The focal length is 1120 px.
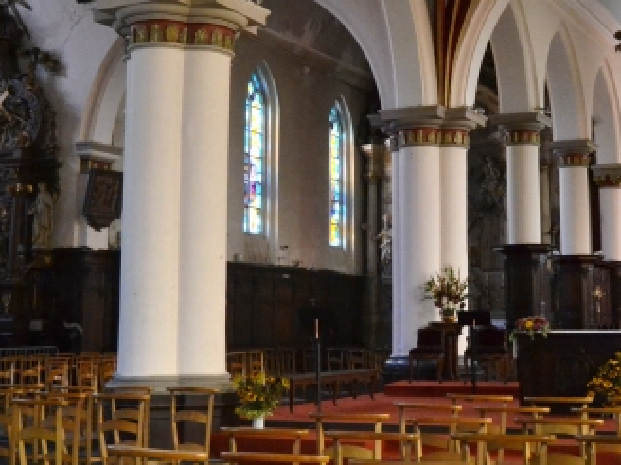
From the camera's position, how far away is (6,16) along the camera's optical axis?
2029 centimetres

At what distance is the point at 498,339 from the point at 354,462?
464 inches

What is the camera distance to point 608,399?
34.6 feet

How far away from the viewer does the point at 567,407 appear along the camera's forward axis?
11755 millimetres

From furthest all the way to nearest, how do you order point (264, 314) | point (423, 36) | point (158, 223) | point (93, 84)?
point (264, 314)
point (93, 84)
point (423, 36)
point (158, 223)

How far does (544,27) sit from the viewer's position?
19.9 m

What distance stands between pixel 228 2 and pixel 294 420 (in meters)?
4.58

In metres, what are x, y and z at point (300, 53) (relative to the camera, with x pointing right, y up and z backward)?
(-0.24, 4.12, -25.65)

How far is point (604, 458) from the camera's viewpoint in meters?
9.46

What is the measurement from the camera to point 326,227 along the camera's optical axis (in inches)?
1052

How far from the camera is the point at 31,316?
19.8 metres

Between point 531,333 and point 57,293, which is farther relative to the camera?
point 57,293

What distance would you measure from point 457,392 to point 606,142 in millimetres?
9964

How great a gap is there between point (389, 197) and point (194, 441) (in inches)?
669

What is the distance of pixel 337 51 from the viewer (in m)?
26.9

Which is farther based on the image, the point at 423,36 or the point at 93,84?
the point at 93,84

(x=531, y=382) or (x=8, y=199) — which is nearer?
(x=531, y=382)

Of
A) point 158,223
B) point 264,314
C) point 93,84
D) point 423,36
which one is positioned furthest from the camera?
point 264,314

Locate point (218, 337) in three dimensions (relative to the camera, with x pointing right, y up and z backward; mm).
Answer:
(-884, -1011, -11078)

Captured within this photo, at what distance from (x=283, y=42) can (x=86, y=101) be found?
6.30m

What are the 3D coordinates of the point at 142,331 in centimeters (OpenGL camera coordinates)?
(-156, -92, -1069)

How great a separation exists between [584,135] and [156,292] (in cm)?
1280

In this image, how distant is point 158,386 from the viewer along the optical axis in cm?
1060
